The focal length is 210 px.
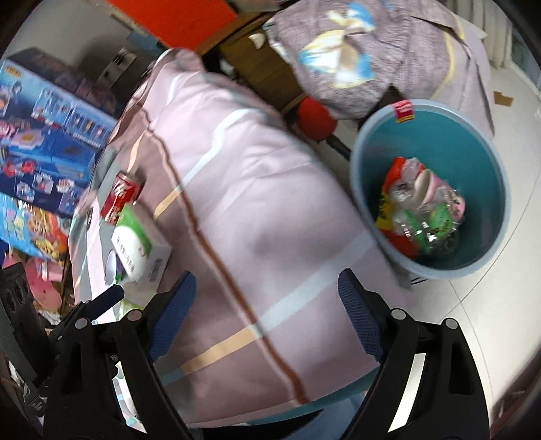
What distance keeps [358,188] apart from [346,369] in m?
0.183

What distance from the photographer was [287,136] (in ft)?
0.701

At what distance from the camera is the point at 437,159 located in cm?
26.3

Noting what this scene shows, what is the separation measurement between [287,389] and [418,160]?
0.386 m

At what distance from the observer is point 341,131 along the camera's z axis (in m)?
0.709

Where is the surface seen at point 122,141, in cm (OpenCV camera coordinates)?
(-38.2, -20.1, 42.5)

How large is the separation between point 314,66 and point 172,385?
1.688ft

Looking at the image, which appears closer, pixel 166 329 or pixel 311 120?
pixel 166 329

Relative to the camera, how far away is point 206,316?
197mm

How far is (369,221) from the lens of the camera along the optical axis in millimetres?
203

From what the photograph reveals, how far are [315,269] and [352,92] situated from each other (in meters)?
0.245

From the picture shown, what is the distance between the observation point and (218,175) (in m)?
0.232

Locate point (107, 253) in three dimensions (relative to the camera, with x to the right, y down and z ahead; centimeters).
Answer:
(-35.0, 7.7, 35.2)

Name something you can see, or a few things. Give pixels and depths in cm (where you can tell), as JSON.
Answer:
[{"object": "cup", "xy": [422, 202], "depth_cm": 24.2}, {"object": "teal trash bin", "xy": [388, 135], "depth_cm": 24.9}, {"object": "orange box", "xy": [176, 17]}]

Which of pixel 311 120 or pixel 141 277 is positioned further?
pixel 311 120

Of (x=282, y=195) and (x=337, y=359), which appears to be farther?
(x=282, y=195)

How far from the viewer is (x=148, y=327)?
0.065 metres

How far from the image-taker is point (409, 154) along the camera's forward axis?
0.964 feet
